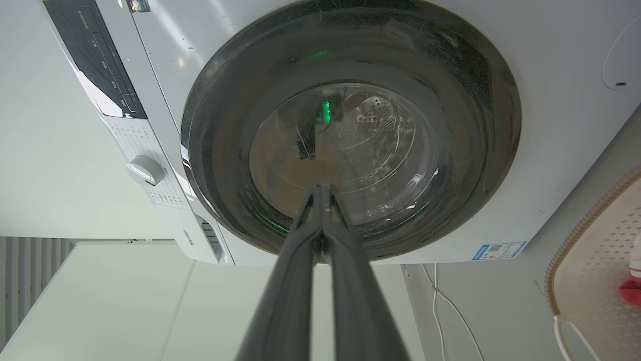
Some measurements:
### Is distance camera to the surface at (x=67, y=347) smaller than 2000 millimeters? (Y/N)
Y

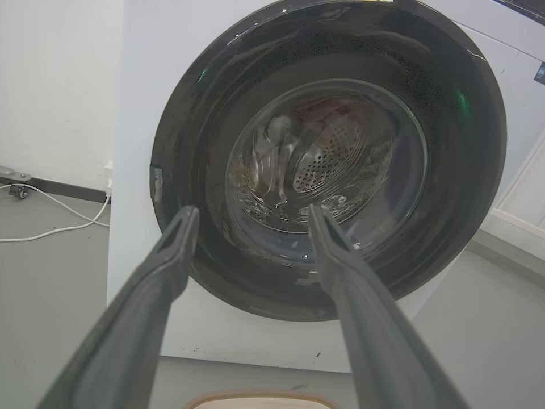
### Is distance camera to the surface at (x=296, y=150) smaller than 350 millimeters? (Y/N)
N

